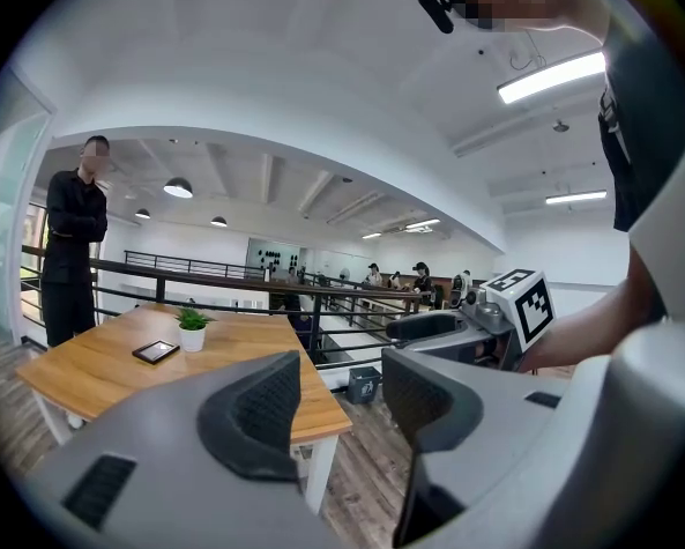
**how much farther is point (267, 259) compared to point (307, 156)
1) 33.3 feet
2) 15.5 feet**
2

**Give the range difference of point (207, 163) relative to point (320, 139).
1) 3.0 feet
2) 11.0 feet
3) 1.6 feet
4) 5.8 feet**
4

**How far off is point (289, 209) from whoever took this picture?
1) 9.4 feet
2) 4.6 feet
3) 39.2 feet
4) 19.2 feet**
4

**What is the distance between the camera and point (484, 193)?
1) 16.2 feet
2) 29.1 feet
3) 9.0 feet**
3

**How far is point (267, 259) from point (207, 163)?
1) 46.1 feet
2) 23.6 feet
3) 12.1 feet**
3

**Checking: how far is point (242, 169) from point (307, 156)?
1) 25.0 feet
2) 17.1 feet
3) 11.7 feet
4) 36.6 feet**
3

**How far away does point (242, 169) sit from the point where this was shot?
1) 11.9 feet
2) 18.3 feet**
1

